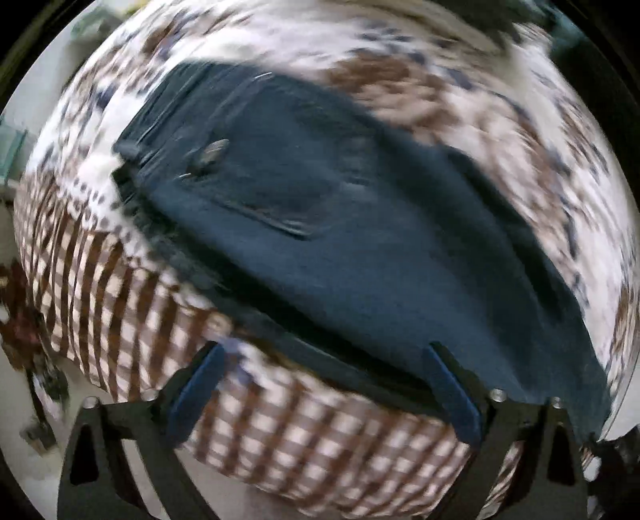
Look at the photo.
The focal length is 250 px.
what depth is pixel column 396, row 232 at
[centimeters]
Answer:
17.3 centimeters.
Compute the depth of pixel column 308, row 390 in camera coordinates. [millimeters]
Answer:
179 millimeters.
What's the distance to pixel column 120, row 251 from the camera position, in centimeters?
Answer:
18.1 centimeters.
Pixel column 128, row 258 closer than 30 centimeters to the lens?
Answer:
Yes.
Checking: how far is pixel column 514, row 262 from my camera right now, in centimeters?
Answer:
17.1 centimeters.
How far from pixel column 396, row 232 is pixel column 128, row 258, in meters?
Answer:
0.241 meters.
